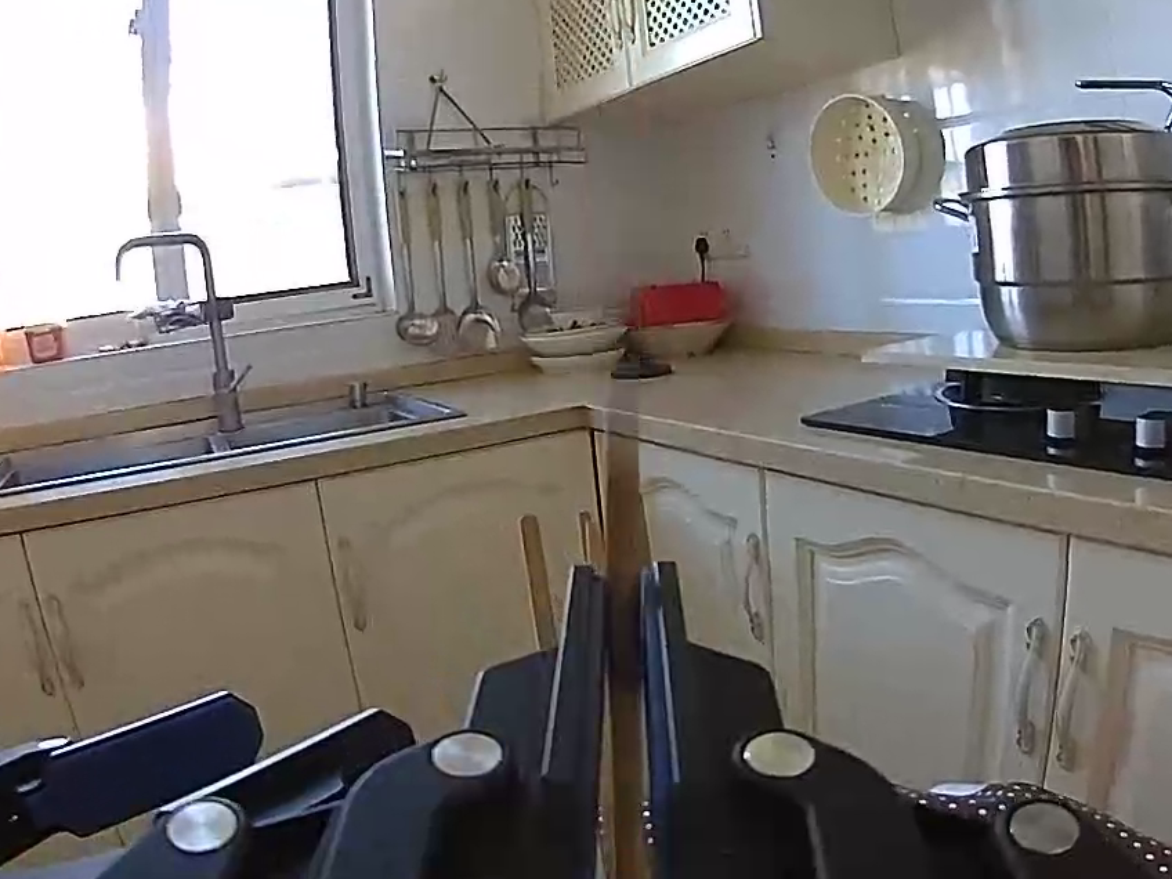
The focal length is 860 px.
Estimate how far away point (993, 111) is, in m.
1.249
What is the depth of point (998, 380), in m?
0.914
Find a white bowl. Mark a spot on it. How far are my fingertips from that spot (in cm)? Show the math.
Where the fingertips would meet: at (629, 610), depth ~ 12.9 cm
White bowl: at (688, 336), depth ~ 179.6 cm
Ahead = object depth - fingertip depth = 179.6 - 12.9 = 166.7 cm
Right of the fingertips ~ 14.0 cm
Down from the fingertips ~ -11.7 cm
Straight-line distance = sqrt(ahead**2 + right**2 + down**2) = sqrt(166.7**2 + 14.0**2 + (-11.7)**2) = 167.7 cm
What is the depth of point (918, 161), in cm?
137.0
